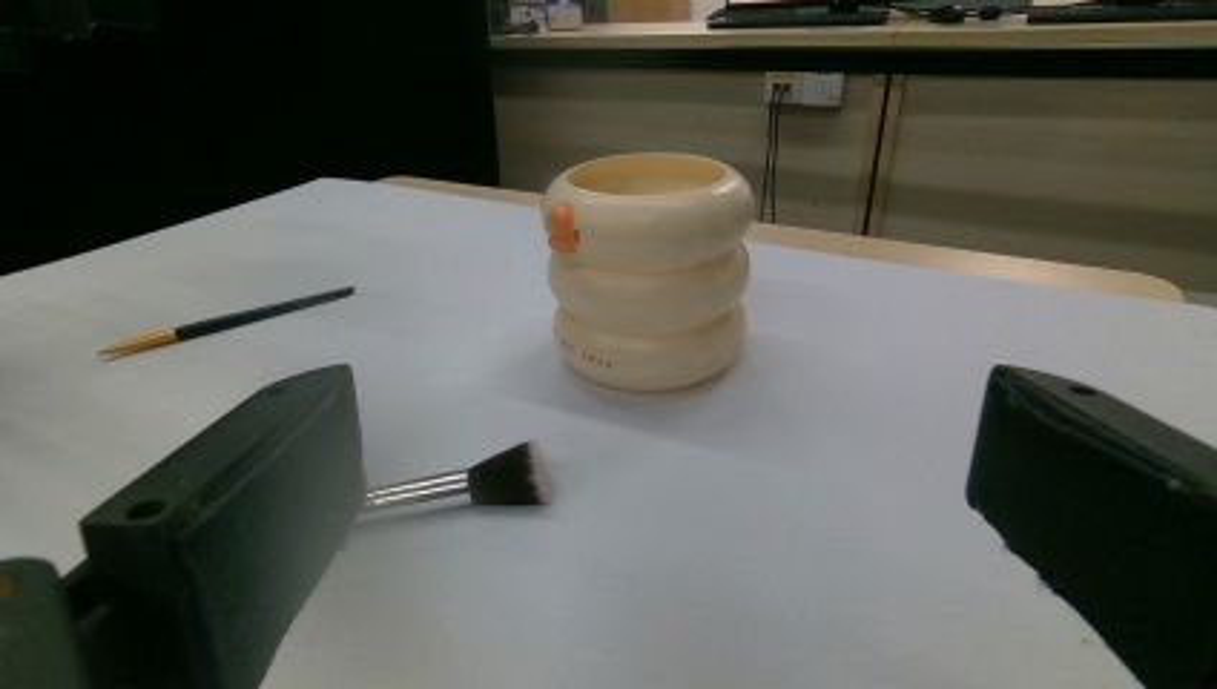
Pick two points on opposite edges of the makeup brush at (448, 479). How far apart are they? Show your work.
Actual span ≈ 6.2 cm
Edge pixels: (386, 485), (543, 472)
Span in the image = √((543 − 386)² + (485 − 472)²) = 158 px
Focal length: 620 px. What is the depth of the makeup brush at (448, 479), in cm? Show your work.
Distance = focal length × actual span ÷ span in the image = 620 × 6.2 ÷ 158 = 24.3 cm
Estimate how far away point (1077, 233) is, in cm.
128.7
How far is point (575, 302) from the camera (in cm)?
29.6
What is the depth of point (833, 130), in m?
1.433
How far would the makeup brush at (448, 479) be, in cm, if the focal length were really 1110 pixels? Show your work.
Distance = focal length × actual span ÷ span in the image = 1110 × 6.2 ÷ 158 = 43.6 cm
